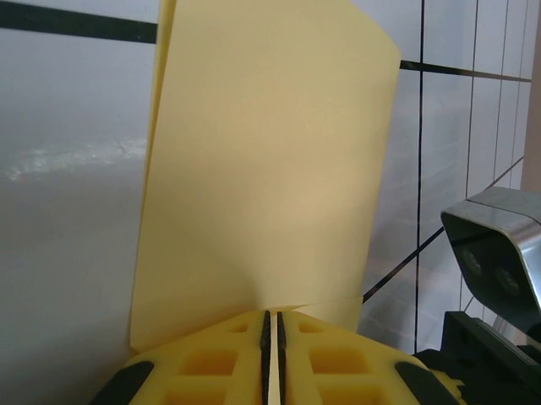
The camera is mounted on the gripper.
Q1. How far off is pixel (489,173) from whoever took this picture? (in millimetres)
A1. 312

Q2. When you look at this photo, can you tell me which of the two, pixel (533,135) or pixel (346,81), is positioned farther away from the camera that took it?
A2. pixel (533,135)

Q3. Okay, pixel (521,243) versus pixel (368,154): which one's closer to the camera?
A3. pixel (521,243)

Q4. When you look at this picture and think about how far things are from the camera, which would you say is nearer, pixel (359,290) or pixel (259,266)?
A4. pixel (259,266)

